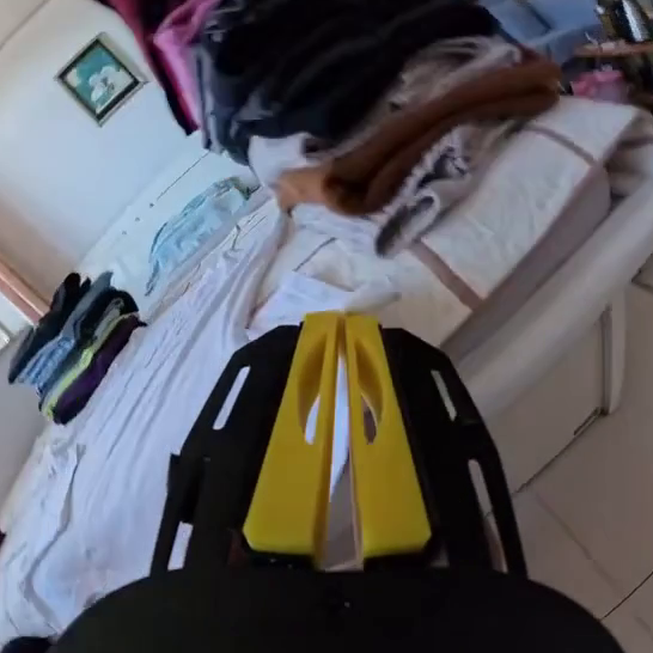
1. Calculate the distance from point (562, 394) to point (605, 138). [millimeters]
Around 354 millimeters, point to point.
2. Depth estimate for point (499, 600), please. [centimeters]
4 centimeters or so.
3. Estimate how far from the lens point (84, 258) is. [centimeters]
About 189 centimeters.
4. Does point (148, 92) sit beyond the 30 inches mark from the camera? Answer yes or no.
yes
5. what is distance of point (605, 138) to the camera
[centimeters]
The depth is 21 centimeters.
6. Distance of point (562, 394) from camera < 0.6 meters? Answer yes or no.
yes
